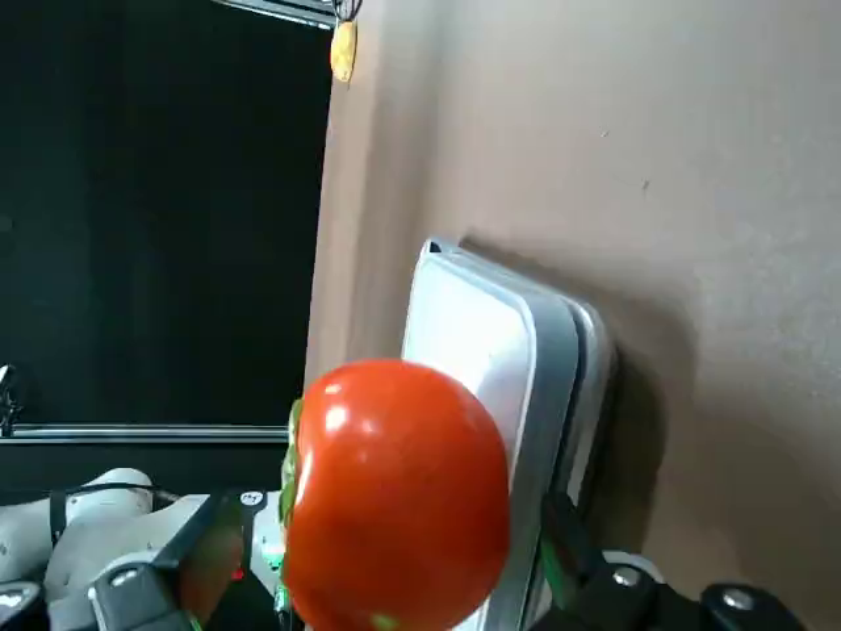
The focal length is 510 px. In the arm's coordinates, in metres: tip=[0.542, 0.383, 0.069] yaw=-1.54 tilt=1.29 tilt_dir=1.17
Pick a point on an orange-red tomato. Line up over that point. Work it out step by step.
Orange-red tomato: pixel (398, 533)
Spot straight below the gripper: (593, 491)
Gap right in the image ≈ 0.029 m, ignoring height (the point only appears left of the landing spot because of the viewpoint)
Gap up in the image ≈ -0.008 m
Image right, in the arm's axes = (cos(yaw), sin(yaw)) = (cos(-1.54), sin(-1.54)) = (0.031, -1.000)
Image up, in the arm's axes = (-sin(yaw), cos(yaw)) = (1.000, 0.031)
Move = gap right × image right + gap up × image up = 0.029 × (0.031, -1.000) + (-0.008) × (1.000, 0.031) = (-0.007, -0.029) m
Target = tip + move = (0.542, 0.383) + (-0.007, -0.029) = (0.535, 0.354) m
Length of the move = √((-0.007)² + (-0.029)²) = 0.030 m
Lined up before the move (within 0.02 m)? 0.030 ≥ 0.02, so no
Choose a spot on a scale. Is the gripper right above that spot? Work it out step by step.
Scale: pixel (527, 347)
Spot straight below the gripper: (593, 491)
Gap right in the image ≈ 0.026 m, ignoring height (the point only appears left of the landing spot because of the viewpoint)
Gap up in the image ≈ 0.042 m
Image right, in the arm's axes = (cos(yaw), sin(yaw)) = (cos(-1.54), sin(-1.54)) = (0.031, -1.000)
Image up, in the arm's axes = (-sin(yaw), cos(yaw)) = (1.000, 0.031)
Move = gap right × image right + gap up × image up = 0.026 × (0.031, -1.000) + 0.042 × (1.000, 0.031) = (0.043, -0.025) m
Target = tip + move = (0.542, 0.383) + (0.043, -0.025) = (0.585, 0.358) m
Length of the move = √(0.043² + (-0.025)²) = 0.050 m
Lined up (within 0.02 m)? 0.050 ≥ 0.02, so no
